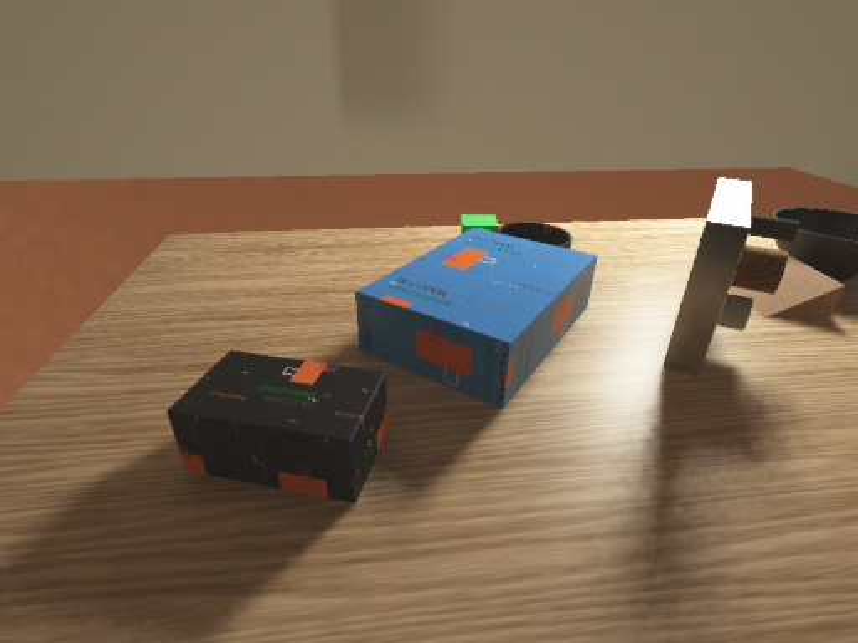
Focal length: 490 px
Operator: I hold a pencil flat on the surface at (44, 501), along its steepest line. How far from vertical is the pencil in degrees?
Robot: 90
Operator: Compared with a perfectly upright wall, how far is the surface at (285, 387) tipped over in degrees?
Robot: 90
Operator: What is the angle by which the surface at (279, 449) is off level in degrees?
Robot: 90
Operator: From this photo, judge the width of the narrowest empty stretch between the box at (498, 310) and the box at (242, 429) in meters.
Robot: 0.061
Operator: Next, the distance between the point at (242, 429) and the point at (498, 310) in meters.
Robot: 0.190
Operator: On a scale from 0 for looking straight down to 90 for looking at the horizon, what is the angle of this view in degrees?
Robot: 60
